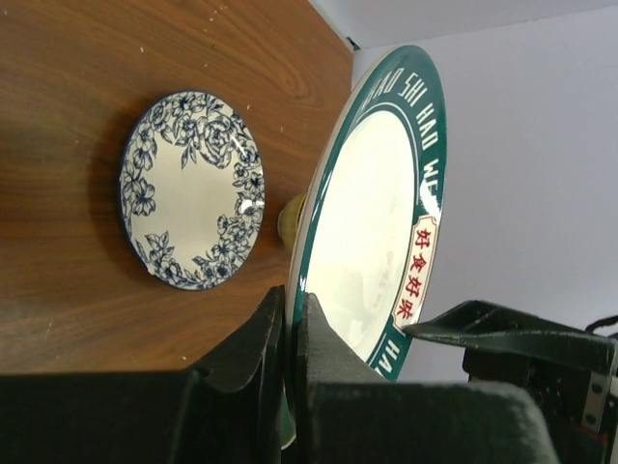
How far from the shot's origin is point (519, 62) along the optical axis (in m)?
0.721

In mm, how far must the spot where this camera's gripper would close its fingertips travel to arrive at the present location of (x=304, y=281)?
35

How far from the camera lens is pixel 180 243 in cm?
40.3

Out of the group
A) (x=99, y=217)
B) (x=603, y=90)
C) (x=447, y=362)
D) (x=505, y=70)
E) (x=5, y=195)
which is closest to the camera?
(x=447, y=362)

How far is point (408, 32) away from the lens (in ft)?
2.571

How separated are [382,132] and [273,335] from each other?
129 millimetres

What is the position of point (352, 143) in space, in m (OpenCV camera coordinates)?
(0.017, -0.041, 0.168)

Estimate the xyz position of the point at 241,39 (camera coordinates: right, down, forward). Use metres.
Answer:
(-0.095, -0.254, 0.484)

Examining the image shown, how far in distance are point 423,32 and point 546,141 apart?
1.093 feet

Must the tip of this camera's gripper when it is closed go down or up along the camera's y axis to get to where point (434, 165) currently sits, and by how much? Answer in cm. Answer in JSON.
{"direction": "up", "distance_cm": 6.9}

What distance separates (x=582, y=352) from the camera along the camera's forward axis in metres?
0.228

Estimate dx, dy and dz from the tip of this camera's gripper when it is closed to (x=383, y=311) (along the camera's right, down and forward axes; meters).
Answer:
(0.053, 0.026, 0.099)

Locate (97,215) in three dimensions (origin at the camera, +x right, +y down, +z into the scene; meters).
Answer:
(-0.192, -0.018, 0.329)

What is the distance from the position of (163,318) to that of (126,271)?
0.928 ft

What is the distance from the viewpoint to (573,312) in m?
0.678

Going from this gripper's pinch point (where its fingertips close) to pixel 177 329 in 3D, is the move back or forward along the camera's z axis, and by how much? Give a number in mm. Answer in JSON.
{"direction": "back", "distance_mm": 26}

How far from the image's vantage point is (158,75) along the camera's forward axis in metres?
0.376

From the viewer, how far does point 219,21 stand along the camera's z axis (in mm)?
446

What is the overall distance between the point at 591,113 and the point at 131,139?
2.468 ft

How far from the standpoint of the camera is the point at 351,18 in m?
0.747

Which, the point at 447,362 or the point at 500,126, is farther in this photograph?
the point at 500,126

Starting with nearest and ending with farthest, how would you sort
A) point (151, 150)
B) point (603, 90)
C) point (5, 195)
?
point (5, 195) → point (151, 150) → point (603, 90)

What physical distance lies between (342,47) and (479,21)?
0.271m

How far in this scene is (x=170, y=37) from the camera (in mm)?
385

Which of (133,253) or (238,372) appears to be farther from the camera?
(133,253)

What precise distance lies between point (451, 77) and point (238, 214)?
0.571 metres

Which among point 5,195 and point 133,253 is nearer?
point 5,195
